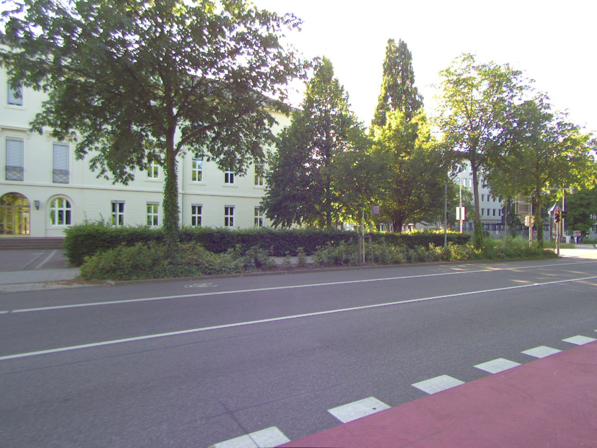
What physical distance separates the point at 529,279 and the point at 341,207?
18.5 metres

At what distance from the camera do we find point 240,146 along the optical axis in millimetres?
12850

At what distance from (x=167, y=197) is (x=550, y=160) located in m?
21.2

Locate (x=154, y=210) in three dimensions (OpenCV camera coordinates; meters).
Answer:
(-12.28, -1.14, 31.41)

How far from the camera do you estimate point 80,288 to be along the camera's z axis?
373 inches

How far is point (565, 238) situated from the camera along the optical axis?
52940 millimetres

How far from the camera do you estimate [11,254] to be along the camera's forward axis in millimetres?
19652

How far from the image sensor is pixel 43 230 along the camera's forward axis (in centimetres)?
2756

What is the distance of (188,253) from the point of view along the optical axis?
45.9 ft

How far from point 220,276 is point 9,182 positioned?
23.7 m

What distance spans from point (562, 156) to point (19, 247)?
34030 mm

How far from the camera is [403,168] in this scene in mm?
23907

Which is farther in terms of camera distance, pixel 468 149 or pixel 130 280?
pixel 468 149

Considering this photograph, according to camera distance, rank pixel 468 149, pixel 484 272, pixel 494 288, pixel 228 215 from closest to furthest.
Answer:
pixel 494 288 < pixel 484 272 < pixel 468 149 < pixel 228 215

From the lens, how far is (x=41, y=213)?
27.4 m

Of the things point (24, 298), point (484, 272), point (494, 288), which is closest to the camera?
point (24, 298)

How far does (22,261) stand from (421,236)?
23.5m

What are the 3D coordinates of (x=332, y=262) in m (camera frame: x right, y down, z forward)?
(1.48, 1.59, 15.86)

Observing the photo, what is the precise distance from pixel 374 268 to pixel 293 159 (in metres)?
12.7

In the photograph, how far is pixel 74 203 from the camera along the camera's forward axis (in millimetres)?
28466

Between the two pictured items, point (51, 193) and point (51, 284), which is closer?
point (51, 284)

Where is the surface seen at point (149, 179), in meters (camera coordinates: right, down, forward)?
(-12.50, -3.61, 31.05)

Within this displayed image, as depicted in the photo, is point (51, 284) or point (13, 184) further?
point (13, 184)
